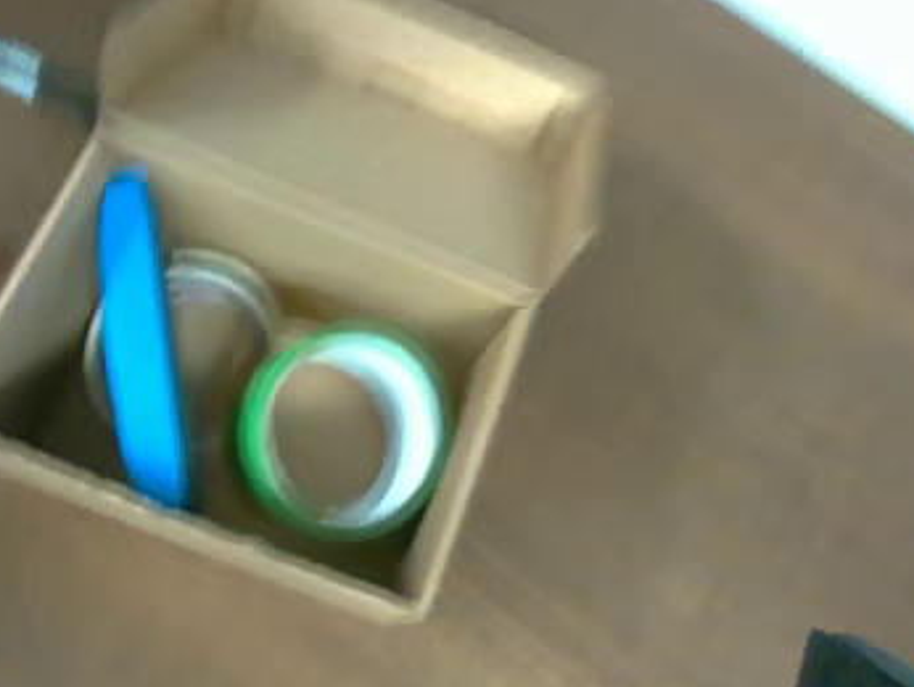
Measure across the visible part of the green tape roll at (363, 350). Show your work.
Physical span ≈ 9.2 cm
Edges: (344, 323), (344, 540)
Span in pixels = 540 − 323 = 217 px
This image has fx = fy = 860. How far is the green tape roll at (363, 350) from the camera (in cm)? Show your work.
Depth = focal length × physical span / span in pixels = 860 × 9.2 / 217 = 36.5 cm
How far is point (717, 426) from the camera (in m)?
0.464
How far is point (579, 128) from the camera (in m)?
0.420
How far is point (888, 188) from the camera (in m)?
0.529
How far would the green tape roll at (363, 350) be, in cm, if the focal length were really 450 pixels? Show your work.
Depth = focal length × physical span / span in pixels = 450 × 9.2 / 217 = 19.1 cm
